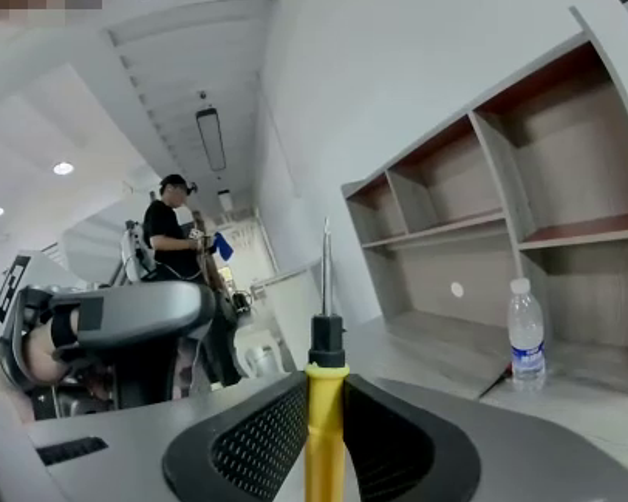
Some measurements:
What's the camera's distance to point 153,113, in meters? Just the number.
1.793
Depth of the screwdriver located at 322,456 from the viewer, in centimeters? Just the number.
9.1
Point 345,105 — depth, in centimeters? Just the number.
91.7
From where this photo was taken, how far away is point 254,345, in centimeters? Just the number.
144.2
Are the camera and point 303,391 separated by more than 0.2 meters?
no
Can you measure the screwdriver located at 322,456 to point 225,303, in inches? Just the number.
152.6
